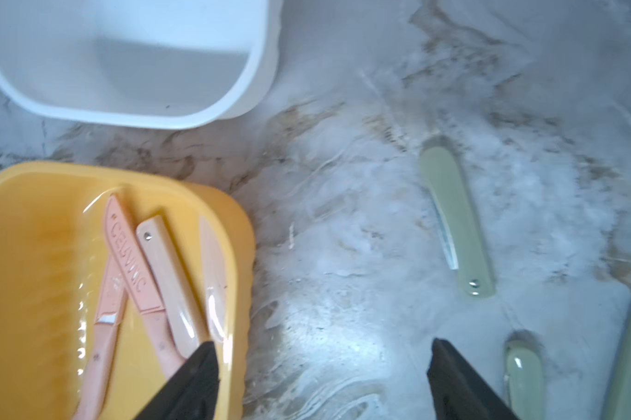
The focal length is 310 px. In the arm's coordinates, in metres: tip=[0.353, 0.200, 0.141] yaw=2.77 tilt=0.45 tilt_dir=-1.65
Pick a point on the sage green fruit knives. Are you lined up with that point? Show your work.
Sage green fruit knives: at (457, 222)
Going straight down, the gripper lands at: (352, 252)
Gap right in the image ≈ 0.068 m
Gap up in the image ≈ 0.023 m
Image right, in the arm's axes = (cos(yaw), sin(yaw)) = (cos(2.77), sin(2.77)) = (-0.932, 0.363)
Image up, in the arm's axes = (-sin(yaw), cos(yaw)) = (-0.363, -0.932)
Move = gap right × image right + gap up × image up = 0.068 × (-0.932, 0.363) + 0.023 × (-0.363, -0.932) = (-0.072, 0.003) m
New position = tip + move = (0.353, 0.200) + (-0.072, 0.003) = (0.281, 0.203) m
Length of the move = √((-0.072)² + 0.003²) = 0.072 m
Lined up (within 0.02 m)? 0.072 ≥ 0.02, so no
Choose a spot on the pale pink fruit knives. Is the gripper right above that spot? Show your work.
Pale pink fruit knives: at (127, 260)
Going straight down, the gripper lands at: (352, 252)
Gap right in the image ≈ -0.161 m
Gap up in the image ≈ -0.009 m
Image right, in the arm's axes = (cos(yaw), sin(yaw)) = (cos(2.77), sin(2.77)) = (-0.932, 0.363)
Image up, in the arm's axes = (-sin(yaw), cos(yaw)) = (-0.363, -0.932)
Move = gap right × image right + gap up × image up = -0.161 × (-0.932, 0.363) + (-0.009) × (-0.363, -0.932) = (0.153, -0.050) m
New position = tip + move = (0.353, 0.200) + (0.153, -0.050) = (0.506, 0.150) m
Length of the move = √(0.153² + (-0.050)²) = 0.161 m
Lined up (within 0.02 m)? 0.161 ≥ 0.02, so no
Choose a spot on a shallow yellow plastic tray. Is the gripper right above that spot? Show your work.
Shallow yellow plastic tray: at (19, 289)
Going straight down, the gripper lands at: (352, 252)
Gap right in the image ≈ -0.218 m
Gap up in the image ≈ -0.023 m
Image right, in the arm's axes = (cos(yaw), sin(yaw)) = (cos(2.77), sin(2.77)) = (-0.932, 0.363)
Image up, in the arm's axes = (-sin(yaw), cos(yaw)) = (-0.363, -0.932)
Move = gap right × image right + gap up × image up = -0.218 × (-0.932, 0.363) + (-0.023) × (-0.363, -0.932) = (0.212, -0.058) m
New position = tip + move = (0.353, 0.200) + (0.212, -0.058) = (0.565, 0.142) m
Length of the move = √(0.212² + (-0.058)²) = 0.220 m
Lined up (within 0.02 m)? 0.220 ≥ 0.02, so no
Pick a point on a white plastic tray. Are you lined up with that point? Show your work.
White plastic tray: at (105, 1)
Going straight down, the gripper lands at: (352, 252)
Gap right in the image ≈ -0.182 m
Gap up in the image ≈ 0.166 m
Image right, in the arm's axes = (cos(yaw), sin(yaw)) = (cos(2.77), sin(2.77)) = (-0.932, 0.363)
Image up, in the arm's axes = (-sin(yaw), cos(yaw)) = (-0.363, -0.932)
Move = gap right × image right + gap up × image up = -0.182 × (-0.932, 0.363) + 0.166 × (-0.363, -0.932) = (0.109, -0.221) m
New position = tip + move = (0.353, 0.200) + (0.109, -0.221) = (0.462, -0.021) m
Length of the move = √(0.109² + (-0.221)²) = 0.246 m
Lined up (within 0.02 m)? 0.246 ≥ 0.02, so no
